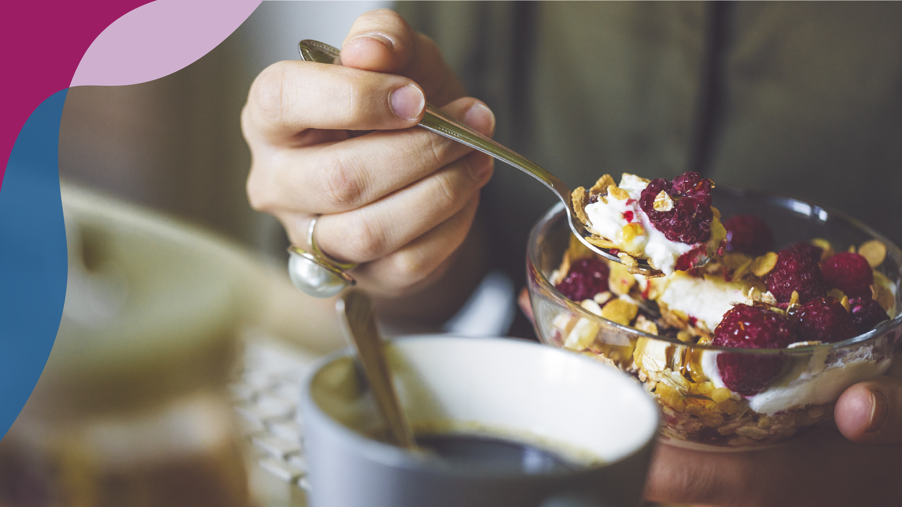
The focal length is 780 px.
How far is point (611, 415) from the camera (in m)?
0.153
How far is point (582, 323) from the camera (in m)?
0.212
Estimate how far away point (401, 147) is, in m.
0.252
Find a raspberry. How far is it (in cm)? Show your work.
Position in the image: (751, 337)
Endpoints: (740, 393), (761, 306)
Apparent span = sqrt((761 - 740)^2 + (393 - 306)^2) = 89 px
Real span ≈ 2.4 cm
Distance = focal length * real span / apparent span = 780 * 2.4 / 89 = 21.0 cm
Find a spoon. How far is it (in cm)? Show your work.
Position in the image: (487, 148)
Endpoints: (306, 40), (657, 272)
Apparent span = sqrt((657 - 306)^2 + (272 - 40)^2) = 421 px
Real span ≈ 13.3 cm
Distance = focal length * real span / apparent span = 780 * 13.3 / 421 = 24.6 cm
